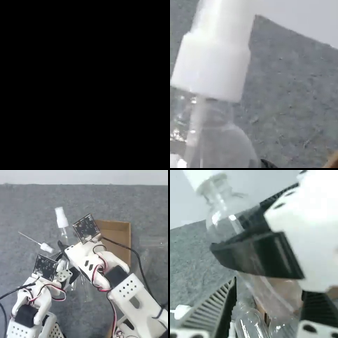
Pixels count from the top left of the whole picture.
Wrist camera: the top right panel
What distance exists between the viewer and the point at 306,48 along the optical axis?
1.437ft

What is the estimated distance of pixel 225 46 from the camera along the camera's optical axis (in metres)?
0.096

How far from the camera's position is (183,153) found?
0.109 m

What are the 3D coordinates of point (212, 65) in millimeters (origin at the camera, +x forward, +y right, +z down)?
(97, -13, -6)

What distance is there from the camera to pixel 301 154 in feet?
1.067

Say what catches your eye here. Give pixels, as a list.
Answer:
- clear bottle [202,166]

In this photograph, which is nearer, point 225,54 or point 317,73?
point 225,54

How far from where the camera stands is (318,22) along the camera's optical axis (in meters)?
0.434

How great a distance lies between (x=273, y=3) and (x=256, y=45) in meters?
0.067

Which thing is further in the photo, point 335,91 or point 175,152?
point 335,91

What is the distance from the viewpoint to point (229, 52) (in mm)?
97

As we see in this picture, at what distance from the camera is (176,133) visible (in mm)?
111

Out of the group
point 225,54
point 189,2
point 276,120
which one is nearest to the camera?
point 225,54

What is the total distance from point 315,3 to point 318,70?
0.282 feet

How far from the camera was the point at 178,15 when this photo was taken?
1.530 ft

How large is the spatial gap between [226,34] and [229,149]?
0.042m

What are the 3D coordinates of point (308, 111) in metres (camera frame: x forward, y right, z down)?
(0.366, 0.061, 0.031)

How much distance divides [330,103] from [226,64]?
29.6cm
